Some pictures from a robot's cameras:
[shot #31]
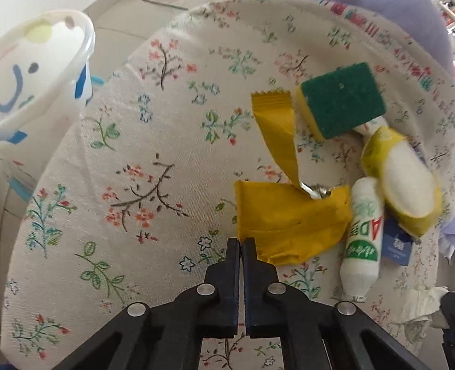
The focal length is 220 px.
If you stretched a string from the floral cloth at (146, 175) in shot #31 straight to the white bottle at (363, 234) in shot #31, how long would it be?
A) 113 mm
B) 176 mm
B)
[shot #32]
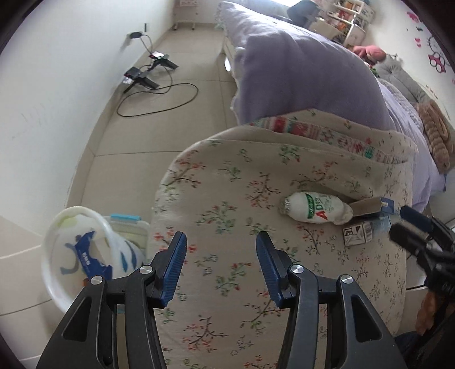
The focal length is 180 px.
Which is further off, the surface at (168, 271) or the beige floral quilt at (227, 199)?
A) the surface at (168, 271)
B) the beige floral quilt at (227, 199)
B)
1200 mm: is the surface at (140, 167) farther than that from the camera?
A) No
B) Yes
A)
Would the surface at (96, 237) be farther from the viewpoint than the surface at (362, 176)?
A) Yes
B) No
A)
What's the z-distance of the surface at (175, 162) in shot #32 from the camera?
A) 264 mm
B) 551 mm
A)
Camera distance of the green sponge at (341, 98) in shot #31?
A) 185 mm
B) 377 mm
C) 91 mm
A)
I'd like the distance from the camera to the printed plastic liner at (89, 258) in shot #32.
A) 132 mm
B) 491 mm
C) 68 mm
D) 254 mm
D)
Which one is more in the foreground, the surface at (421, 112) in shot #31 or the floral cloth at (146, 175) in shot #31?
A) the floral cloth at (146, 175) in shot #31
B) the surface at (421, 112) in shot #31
A)
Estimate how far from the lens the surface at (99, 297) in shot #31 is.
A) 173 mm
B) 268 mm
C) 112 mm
C)
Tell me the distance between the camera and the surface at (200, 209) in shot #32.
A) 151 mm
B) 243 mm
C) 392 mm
B)
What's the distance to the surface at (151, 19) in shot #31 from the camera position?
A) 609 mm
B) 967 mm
A)
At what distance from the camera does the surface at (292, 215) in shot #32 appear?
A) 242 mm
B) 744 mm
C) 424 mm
A)
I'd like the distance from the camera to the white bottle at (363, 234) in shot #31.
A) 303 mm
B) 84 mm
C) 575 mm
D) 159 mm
D)
